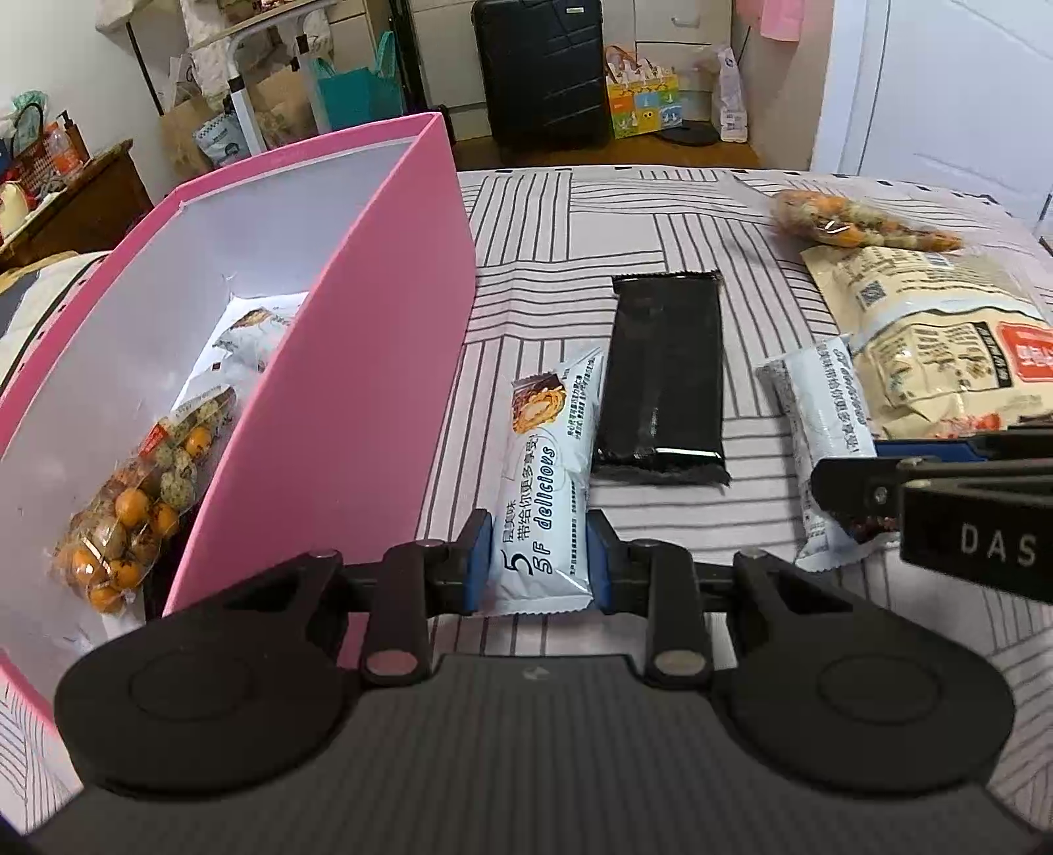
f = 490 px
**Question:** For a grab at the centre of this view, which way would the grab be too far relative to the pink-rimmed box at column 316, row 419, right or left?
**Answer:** Right.

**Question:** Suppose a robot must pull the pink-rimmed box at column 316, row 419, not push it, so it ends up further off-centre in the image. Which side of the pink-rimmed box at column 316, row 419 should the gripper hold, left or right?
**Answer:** Left.

